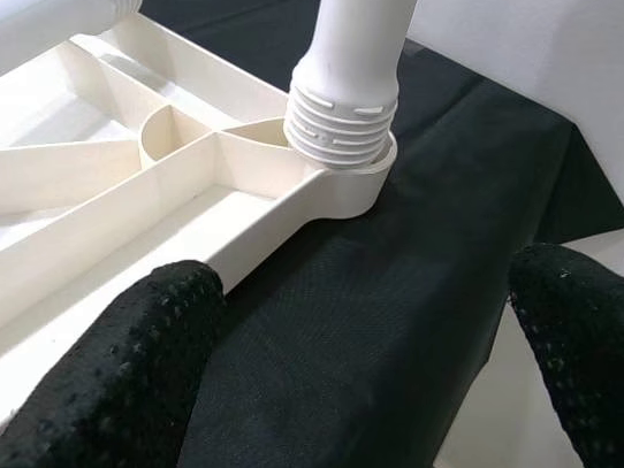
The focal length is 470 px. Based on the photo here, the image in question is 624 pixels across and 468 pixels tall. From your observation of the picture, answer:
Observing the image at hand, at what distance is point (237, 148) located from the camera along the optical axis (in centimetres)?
26.4

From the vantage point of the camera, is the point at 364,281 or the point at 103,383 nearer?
the point at 103,383

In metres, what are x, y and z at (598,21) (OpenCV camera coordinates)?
(0.208, -0.155, 0.327)

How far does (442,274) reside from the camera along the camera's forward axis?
0.25 metres

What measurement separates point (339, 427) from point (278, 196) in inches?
5.31

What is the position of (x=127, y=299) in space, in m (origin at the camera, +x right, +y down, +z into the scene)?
(-0.030, 0.011, 0.077)

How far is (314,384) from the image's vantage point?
0.20 meters

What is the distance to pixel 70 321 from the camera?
0.21 m

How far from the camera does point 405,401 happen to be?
20.6 cm

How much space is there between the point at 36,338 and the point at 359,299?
14.6 cm

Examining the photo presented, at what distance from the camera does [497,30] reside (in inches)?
14.61

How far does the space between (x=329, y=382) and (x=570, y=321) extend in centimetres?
13.9

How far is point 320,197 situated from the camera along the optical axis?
256 mm

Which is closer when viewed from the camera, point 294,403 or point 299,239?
point 294,403

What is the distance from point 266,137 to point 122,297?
211 millimetres

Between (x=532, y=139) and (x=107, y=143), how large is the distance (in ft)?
0.95

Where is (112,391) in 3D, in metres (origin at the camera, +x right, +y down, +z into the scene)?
(-0.026, 0.021, 0.062)

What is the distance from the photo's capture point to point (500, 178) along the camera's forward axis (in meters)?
0.32

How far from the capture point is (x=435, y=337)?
22.8 centimetres

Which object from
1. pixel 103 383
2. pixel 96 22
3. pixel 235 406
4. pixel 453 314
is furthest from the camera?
pixel 96 22

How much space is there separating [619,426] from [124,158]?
25.0 centimetres

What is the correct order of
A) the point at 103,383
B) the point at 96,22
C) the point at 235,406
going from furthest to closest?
the point at 96,22, the point at 235,406, the point at 103,383

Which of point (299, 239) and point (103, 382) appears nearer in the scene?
point (103, 382)
